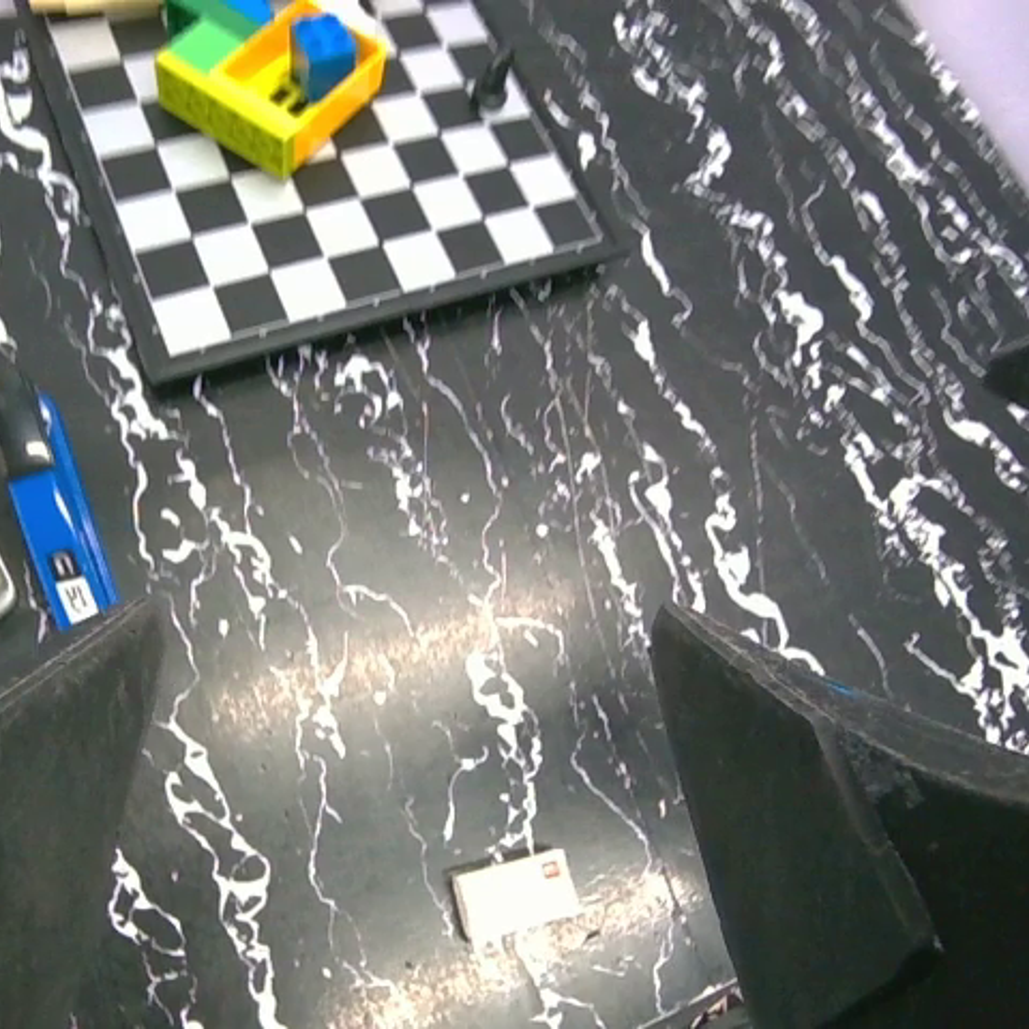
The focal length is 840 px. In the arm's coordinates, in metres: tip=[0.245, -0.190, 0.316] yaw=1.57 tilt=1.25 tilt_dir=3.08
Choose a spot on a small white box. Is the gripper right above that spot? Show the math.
Small white box: pixel (506, 899)
Where the gripper would land: (298, 768)
Error right in the picture ≈ 0.102 m
Error up in the picture ≈ -0.061 m
Picture right, in the arm's axes = (cos(yaw), sin(yaw)) = (cos(1.57), sin(1.57)) = (0.001, 1.000)
Picture up, in the arm's axes = (-sin(yaw), cos(yaw)) = (-1.000, 0.001)
Move = error right × picture right + error up × picture up = 0.102 × (0.001, 1.000) + (-0.061) × (-1.000, 0.001) = (0.061, 0.102) m
Target = tip + move = (0.245, -0.190) + (0.061, 0.102) = (0.306, -0.088) m
Distance to move = √(0.061² + 0.102²) = 0.119 m
Lined up (within 0.02 m)? 0.119 ≥ 0.02, so no
